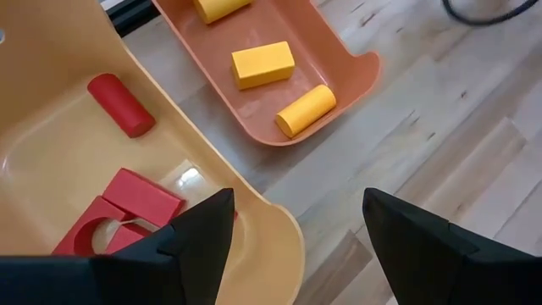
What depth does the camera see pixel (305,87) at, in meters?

~0.312 meters

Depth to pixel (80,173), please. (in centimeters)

~26.1 centimeters

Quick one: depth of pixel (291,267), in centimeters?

~17.3 centimeters

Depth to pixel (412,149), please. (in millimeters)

~325 millimeters

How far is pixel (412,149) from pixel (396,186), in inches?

~2.0 inches

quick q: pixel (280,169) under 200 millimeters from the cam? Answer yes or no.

No

